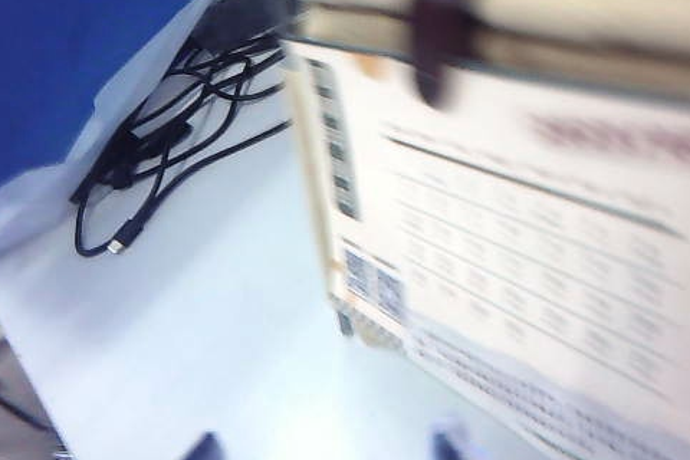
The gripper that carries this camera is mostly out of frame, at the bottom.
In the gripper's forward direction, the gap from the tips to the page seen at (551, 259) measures 7 cm.
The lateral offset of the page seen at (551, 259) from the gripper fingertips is 5 cm right.
